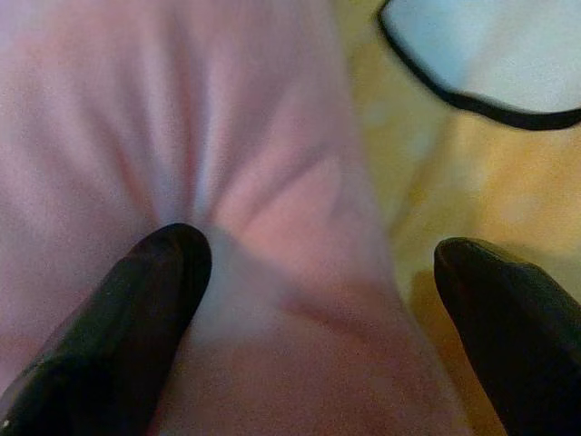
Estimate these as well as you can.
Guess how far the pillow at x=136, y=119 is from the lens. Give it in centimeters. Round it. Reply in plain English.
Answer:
Around 9 cm.
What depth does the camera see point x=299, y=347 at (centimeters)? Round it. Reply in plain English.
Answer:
Its depth is about 9 cm.
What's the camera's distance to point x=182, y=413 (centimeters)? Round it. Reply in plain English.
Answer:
8 cm, roughly.
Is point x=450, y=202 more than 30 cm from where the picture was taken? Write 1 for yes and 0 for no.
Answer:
0
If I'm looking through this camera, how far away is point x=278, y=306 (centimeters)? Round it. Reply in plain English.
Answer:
The depth is 9 cm.
